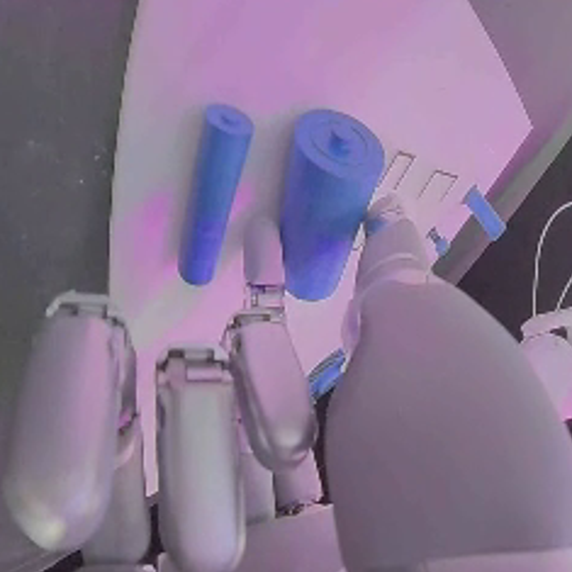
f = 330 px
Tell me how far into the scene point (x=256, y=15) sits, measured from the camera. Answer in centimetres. The depth is 7.9 centimetres.
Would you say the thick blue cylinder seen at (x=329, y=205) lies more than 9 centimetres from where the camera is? Yes
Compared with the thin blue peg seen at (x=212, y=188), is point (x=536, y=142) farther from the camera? Yes
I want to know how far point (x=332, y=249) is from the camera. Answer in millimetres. I'd say 123 millimetres.
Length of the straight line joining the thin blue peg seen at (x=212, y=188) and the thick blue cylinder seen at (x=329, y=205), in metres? They're about 0.039 metres apart.
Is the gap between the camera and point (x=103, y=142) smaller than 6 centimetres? No
